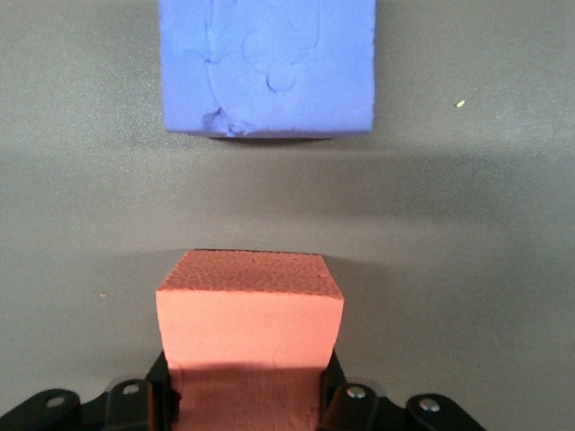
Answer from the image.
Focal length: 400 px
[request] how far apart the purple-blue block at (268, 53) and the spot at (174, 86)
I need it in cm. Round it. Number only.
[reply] 3
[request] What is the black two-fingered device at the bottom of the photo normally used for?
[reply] It is used to grasp and hold objects.
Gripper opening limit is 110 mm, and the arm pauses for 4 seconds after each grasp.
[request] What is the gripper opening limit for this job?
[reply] The gripper opening limit is 110 mm.
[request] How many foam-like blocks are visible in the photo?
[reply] Two blocks
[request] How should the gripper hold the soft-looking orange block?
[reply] Gently, without squashing it
